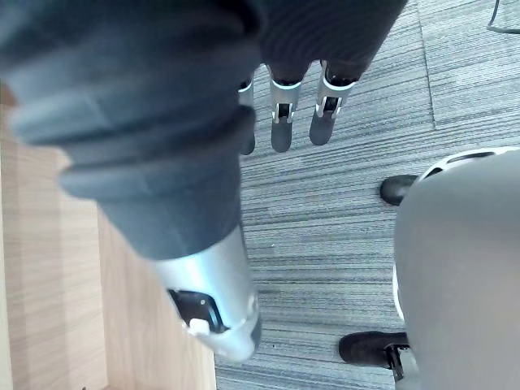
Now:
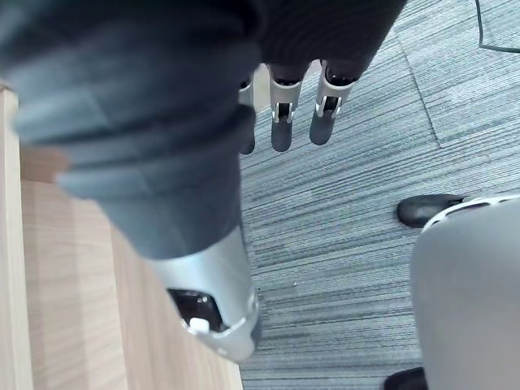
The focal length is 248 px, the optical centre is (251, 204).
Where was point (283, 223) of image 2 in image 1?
[270, 186]
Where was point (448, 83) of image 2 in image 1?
[456, 63]
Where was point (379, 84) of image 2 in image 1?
[388, 53]
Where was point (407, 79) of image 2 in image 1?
[417, 52]
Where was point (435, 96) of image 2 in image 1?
[441, 75]
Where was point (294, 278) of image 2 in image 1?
[273, 240]
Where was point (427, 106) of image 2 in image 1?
[431, 84]
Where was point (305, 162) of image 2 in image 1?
[300, 128]
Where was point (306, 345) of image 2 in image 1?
[275, 301]
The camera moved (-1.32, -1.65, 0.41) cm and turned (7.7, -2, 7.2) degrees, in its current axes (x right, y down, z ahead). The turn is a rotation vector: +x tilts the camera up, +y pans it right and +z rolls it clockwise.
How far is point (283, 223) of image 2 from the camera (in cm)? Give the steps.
In image 1: (270, 186)
Lens distortion: small
Corrected for the turn = (270, 186) rotated by (-7.7, 2, -7.2) degrees = (278, 216)
Disparity in y = 216 - 223 = -7 px, too small to triangulate
Depth ≈ 65.3 cm
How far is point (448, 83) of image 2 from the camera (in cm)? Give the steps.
In image 1: (456, 63)
Lens distortion: small
Corrected for the turn = (456, 63) rotated by (-7.7, 2, -7.2) degrees = (439, 78)
Disparity in x = 439 - 448 = -9 px, too small to triangulate
Depth ≈ 52.1 cm
